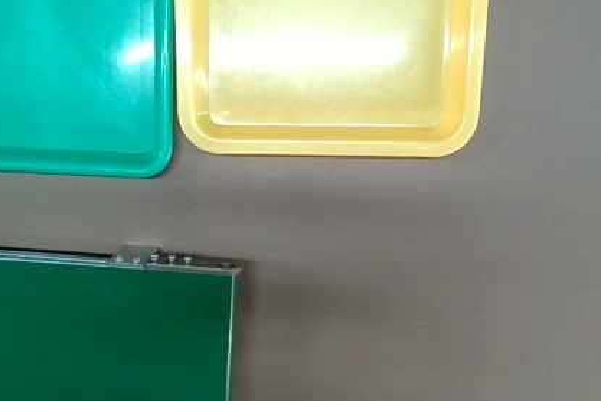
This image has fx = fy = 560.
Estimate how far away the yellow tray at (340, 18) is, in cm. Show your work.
Physical size ≈ 26.3 cm
Opposite edges: (176, 18), (484, 18)
Apparent size = 484 - 176 = 308 px
Depth = focal length × physical size / apparent size = 560 × 26.3 / 308 = 47.8 cm
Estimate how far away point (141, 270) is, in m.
0.479
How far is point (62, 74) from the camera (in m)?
0.512
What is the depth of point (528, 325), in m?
0.555
